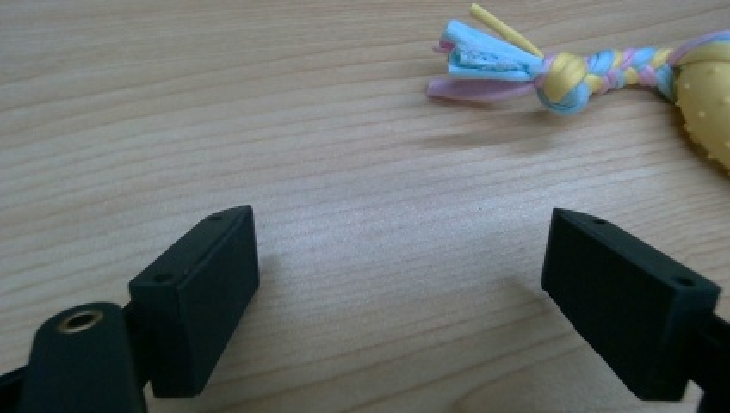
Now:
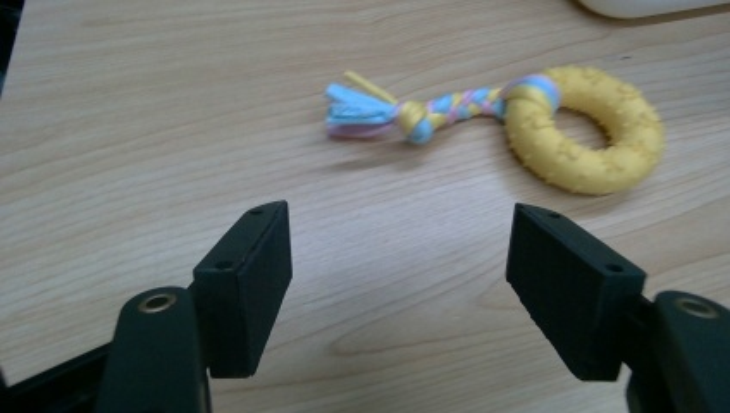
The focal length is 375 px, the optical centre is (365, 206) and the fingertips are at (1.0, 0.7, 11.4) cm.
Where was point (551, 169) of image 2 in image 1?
out of view
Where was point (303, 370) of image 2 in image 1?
out of view
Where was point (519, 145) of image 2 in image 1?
[712, 127]
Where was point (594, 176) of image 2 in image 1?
out of view
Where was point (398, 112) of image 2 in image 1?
[549, 67]
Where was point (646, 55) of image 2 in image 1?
out of view
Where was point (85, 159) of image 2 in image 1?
[96, 102]
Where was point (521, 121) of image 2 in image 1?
[723, 93]
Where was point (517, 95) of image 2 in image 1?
[711, 57]
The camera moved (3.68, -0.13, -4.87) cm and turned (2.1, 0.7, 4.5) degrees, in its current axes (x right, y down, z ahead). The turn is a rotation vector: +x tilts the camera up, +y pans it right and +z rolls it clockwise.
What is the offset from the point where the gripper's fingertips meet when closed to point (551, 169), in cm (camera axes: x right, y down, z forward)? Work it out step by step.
Match in image 1: out of view, so can't triangulate
Depth ≈ 16.3 cm
Right of the camera = (x - centre x) × depth / focal length = (551 - 365) × 16.3 / 375 = 8.1 cm
Down from the camera = (y - centre y) × depth / focal length = (169 - 206) × 16.3 / 375 = -1.6 cm
From the fingertips = (right, down, depth) - fingertips = (8.1, -1.6, 16.3) - (1.0, 0.7, 11.4) = (7.1, -2.3, 4.9) cm
Would the fingertips close on that exact spot? no
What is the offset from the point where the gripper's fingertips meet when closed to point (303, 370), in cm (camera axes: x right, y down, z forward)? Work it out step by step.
Match in image 1: out of view, so can't triangulate
Depth ≈ 13.3 cm
Right of the camera = (x - centre x) × depth / focal length = (303 - 365) × 13.3 / 375 = -2.2 cm
Down from the camera = (y - centre y) × depth / focal length = (370 - 206) × 13.3 / 375 = 5.8 cm
From the fingertips = (right, down, depth) - fingertips = (-2.2, 5.8, 13.3) - (1.0, 0.7, 11.4) = (-3.2, 5.1, 1.9) cm
Would the fingertips close on that exact spot? no
